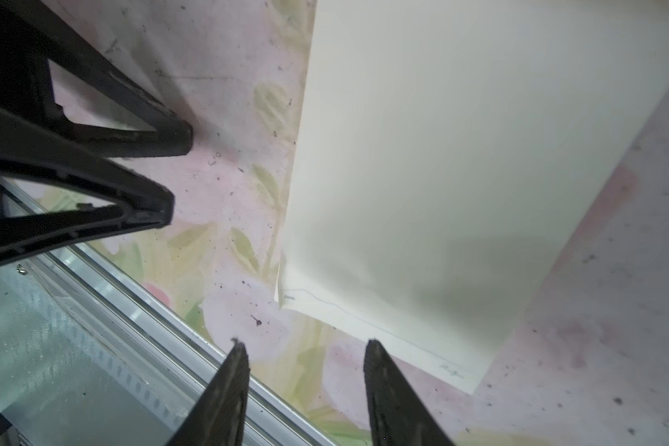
Q1. how far ahead along the gripper direction is the thin pale page seen at column 483, row 96
A1. About 1.2 inches, forward only.

Q2. How far sideways must you move the gripper to be aligned with the thin pale page seen at column 483, row 96?
A2. About 2.2 inches to the right.

Q3. up or down, end-effector frame, gripper line to the thin pale page seen at column 483, row 96, how far
A3. Go 3.0 inches up.

